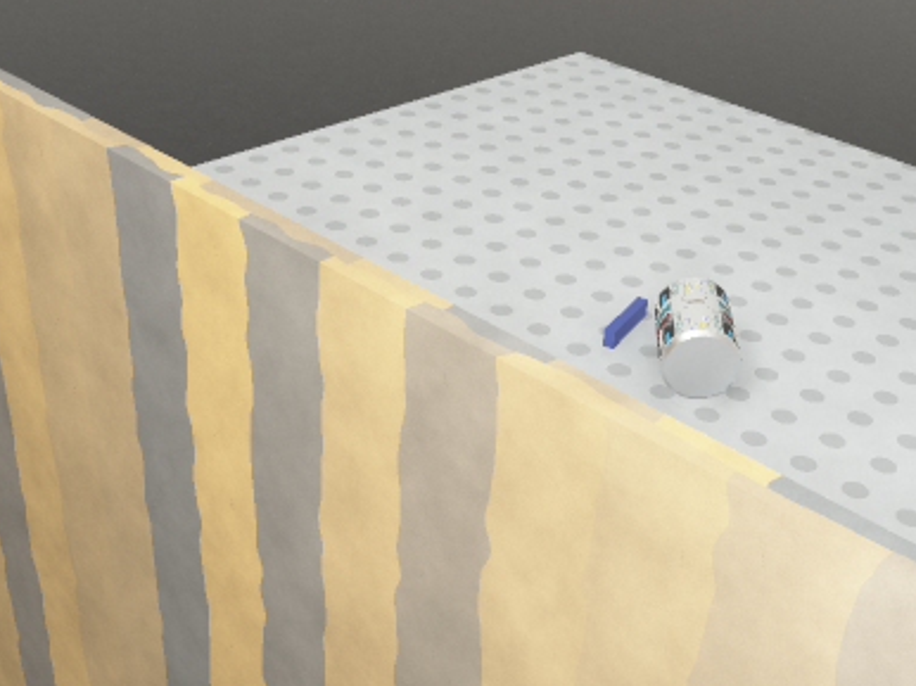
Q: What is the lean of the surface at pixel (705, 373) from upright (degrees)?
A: 0
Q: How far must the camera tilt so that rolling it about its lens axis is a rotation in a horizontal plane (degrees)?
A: 59
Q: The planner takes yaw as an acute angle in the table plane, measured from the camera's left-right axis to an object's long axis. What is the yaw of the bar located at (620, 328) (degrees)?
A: 59
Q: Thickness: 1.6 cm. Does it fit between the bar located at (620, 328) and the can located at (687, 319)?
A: Yes.
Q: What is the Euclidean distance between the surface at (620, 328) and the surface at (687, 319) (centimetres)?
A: 10.0
